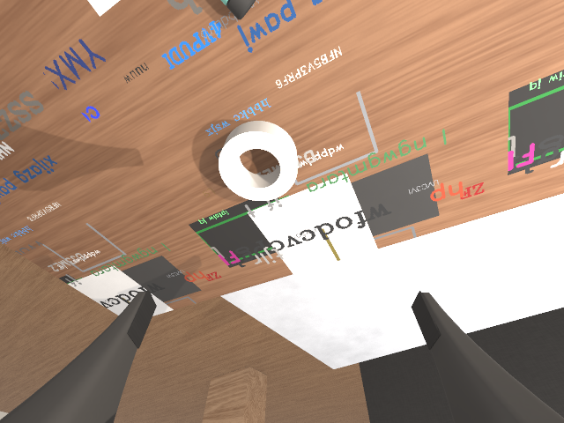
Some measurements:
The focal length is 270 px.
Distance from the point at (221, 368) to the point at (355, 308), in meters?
~2.124 m
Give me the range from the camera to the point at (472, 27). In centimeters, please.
~15.3 cm
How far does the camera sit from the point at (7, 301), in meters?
~1.549 m
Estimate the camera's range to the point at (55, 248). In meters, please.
~0.278 m
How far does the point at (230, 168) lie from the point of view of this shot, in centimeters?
~19.2 cm
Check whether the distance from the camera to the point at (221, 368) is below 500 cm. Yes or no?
yes
